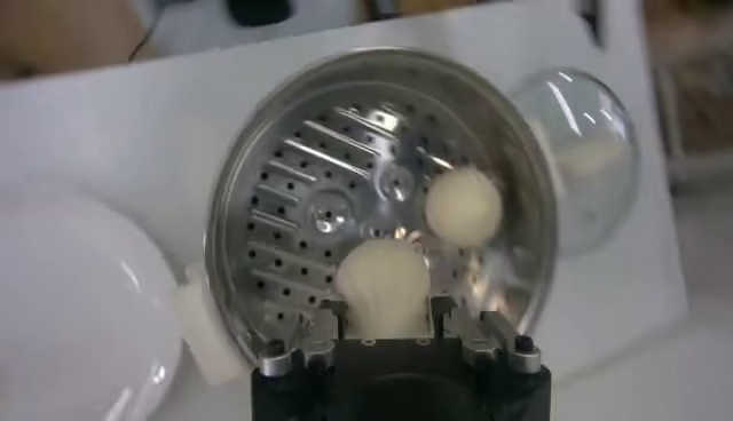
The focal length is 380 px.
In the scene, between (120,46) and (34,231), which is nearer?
(34,231)

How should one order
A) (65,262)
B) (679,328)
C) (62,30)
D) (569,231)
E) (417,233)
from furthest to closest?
(62,30) > (679,328) > (569,231) > (65,262) > (417,233)

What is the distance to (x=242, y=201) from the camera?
32.7cm

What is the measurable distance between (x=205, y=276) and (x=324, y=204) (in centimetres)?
12.2

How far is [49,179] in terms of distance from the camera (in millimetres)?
411

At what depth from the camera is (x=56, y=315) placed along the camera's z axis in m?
0.41

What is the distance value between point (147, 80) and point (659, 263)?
0.80 metres

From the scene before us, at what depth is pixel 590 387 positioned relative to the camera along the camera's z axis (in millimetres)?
577

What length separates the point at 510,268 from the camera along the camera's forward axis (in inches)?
14.88

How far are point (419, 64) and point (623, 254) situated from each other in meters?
0.52

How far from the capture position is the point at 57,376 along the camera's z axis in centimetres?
41.6

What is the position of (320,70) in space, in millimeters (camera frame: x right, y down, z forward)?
(-37, -106, 278)

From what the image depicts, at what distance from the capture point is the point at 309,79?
0.28m

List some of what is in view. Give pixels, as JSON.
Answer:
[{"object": "bun", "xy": [384, 284]}]

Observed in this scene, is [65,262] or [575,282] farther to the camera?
[575,282]

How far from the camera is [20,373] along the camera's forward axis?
40.8cm

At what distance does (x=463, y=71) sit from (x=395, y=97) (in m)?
0.08

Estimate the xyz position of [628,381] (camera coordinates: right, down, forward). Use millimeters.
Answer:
(391, 253, 571)
